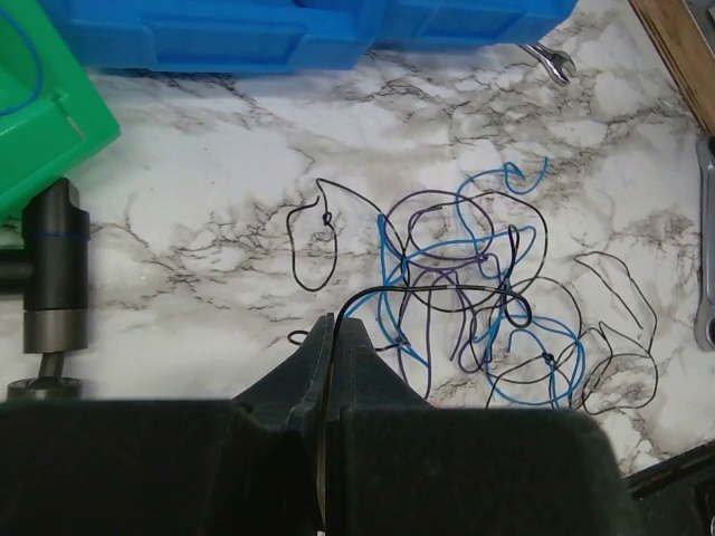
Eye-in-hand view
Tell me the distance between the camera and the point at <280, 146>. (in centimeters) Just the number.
25.9
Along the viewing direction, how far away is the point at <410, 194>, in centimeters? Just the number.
29.4
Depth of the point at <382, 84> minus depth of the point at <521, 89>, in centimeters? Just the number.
-5.9
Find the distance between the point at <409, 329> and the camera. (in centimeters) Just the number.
27.9
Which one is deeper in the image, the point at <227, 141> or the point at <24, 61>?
point at <227, 141>
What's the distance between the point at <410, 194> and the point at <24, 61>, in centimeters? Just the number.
20.9
